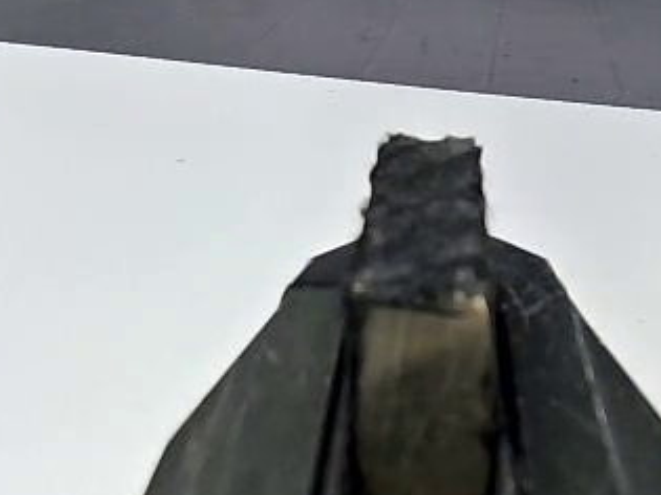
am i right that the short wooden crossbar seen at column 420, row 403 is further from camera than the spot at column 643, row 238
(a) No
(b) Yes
(a)
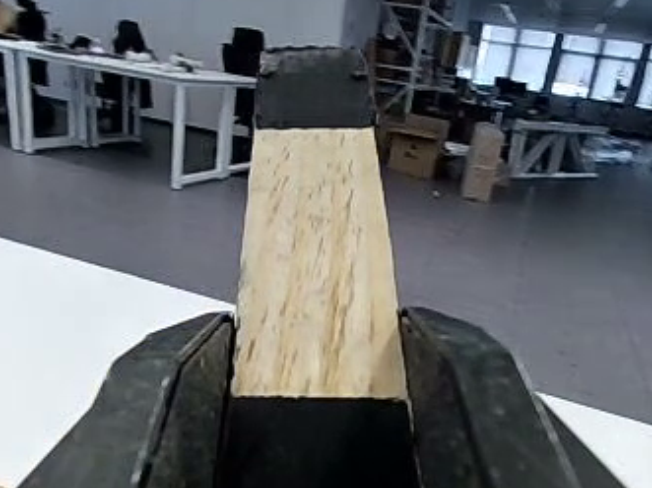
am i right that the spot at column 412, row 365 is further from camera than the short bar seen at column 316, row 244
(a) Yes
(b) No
(b)
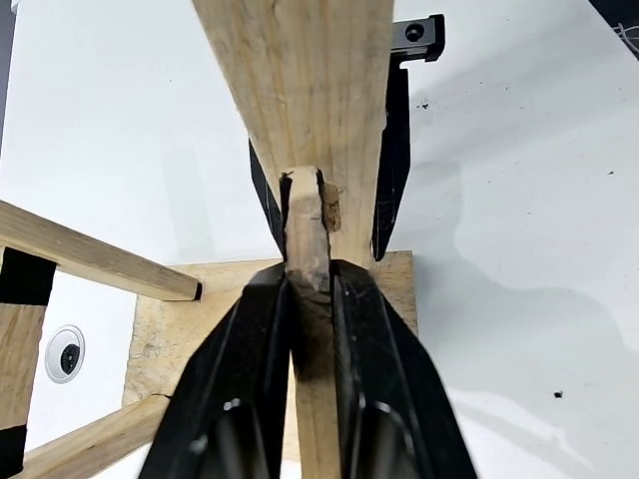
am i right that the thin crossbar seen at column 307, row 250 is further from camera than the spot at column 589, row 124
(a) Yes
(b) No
(b)
